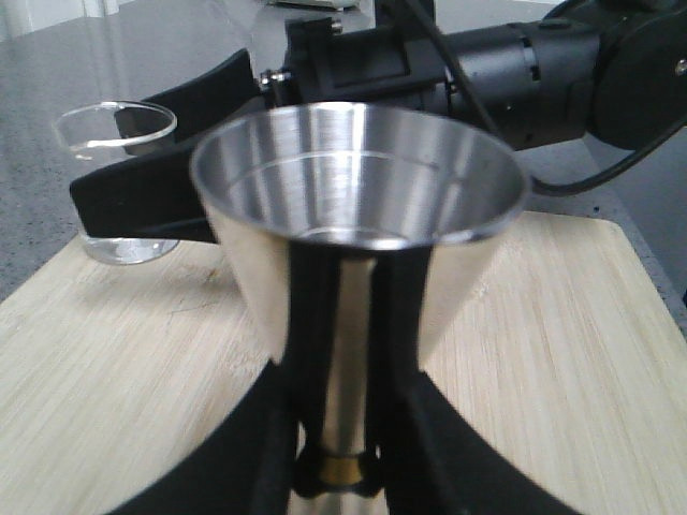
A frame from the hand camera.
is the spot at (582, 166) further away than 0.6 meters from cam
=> No
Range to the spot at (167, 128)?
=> 0.228 meters
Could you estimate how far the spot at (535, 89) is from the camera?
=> 0.214 meters
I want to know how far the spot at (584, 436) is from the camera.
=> 0.180 meters
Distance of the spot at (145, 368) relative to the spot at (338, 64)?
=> 0.133 meters
